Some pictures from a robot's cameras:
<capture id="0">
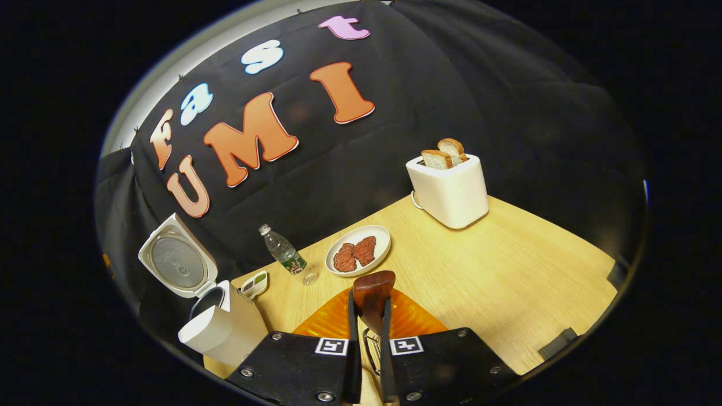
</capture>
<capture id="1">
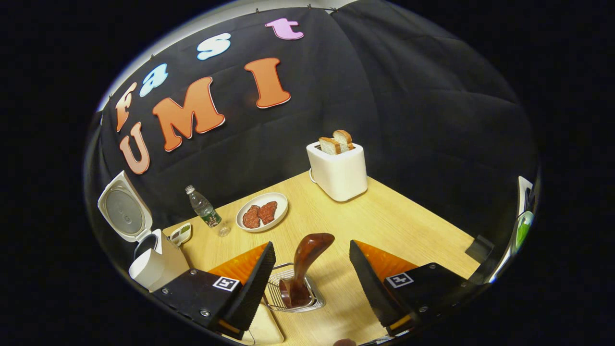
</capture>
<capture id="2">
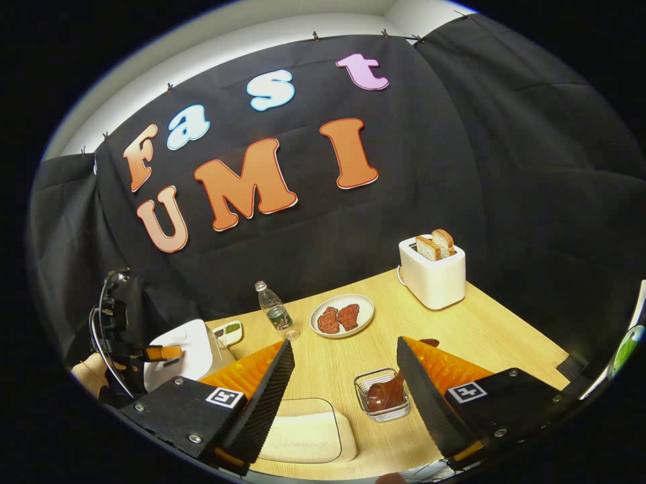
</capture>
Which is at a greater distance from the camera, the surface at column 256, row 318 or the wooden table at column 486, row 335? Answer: the surface at column 256, row 318
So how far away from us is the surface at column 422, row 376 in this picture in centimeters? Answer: about 7.9 cm
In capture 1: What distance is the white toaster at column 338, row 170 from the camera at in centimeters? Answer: about 38.9 cm
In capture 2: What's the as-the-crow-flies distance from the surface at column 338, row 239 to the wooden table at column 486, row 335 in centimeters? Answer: about 63.3 cm
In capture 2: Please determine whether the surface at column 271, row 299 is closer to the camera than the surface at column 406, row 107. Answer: yes
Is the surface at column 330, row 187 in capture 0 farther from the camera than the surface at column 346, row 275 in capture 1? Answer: yes
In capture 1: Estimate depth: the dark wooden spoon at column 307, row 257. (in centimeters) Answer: about 11.8 cm
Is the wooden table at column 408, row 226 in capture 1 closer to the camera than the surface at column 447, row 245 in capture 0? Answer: yes
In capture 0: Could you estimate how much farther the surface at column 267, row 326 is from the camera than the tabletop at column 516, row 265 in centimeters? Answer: about 12.5 cm
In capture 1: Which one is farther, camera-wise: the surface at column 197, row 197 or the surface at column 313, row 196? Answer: the surface at column 313, row 196
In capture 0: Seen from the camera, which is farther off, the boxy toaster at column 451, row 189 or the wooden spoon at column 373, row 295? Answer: the boxy toaster
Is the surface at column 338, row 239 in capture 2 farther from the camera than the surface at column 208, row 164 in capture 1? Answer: yes
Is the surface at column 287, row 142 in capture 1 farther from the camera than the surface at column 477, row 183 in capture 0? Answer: yes
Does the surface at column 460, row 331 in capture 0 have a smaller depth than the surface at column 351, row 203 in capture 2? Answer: yes
